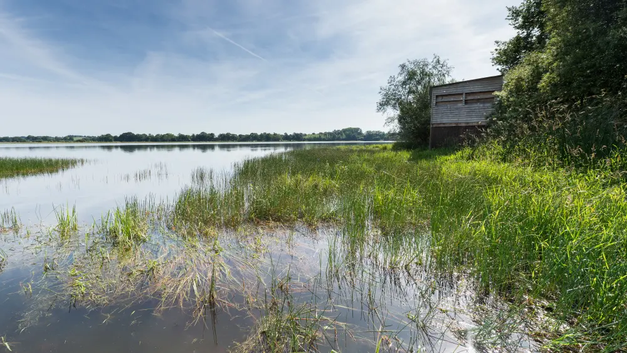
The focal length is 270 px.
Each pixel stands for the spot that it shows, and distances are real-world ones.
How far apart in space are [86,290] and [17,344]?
2.75ft

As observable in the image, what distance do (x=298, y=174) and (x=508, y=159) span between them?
275 inches

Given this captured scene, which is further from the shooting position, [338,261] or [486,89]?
[486,89]

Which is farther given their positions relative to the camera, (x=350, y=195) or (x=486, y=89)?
(x=486, y=89)

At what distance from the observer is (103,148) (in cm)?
5428

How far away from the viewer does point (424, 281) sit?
3.43 meters

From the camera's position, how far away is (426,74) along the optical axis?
102ft

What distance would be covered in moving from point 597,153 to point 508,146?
258 cm

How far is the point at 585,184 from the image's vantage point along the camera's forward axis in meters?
4.84

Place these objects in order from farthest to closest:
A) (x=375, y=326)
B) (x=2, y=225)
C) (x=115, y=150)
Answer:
(x=115, y=150) → (x=2, y=225) → (x=375, y=326)

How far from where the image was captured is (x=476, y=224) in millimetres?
4410

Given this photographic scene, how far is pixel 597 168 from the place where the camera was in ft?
19.7

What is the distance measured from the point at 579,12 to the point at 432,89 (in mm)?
8757

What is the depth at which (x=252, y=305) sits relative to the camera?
9.98 ft

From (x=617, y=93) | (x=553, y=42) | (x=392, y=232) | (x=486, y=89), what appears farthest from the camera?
(x=486, y=89)

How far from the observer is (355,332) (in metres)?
2.59

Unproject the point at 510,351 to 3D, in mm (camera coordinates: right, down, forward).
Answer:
(1654, 1467, 2258)

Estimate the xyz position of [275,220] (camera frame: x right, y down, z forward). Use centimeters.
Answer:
(-91, 106, 647)

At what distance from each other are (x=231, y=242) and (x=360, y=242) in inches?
94.5

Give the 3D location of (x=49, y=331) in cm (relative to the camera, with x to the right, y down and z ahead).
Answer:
(-265, 155, 270)

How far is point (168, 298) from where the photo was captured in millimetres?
3232

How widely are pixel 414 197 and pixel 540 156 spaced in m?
4.22

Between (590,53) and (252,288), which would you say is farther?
(590,53)
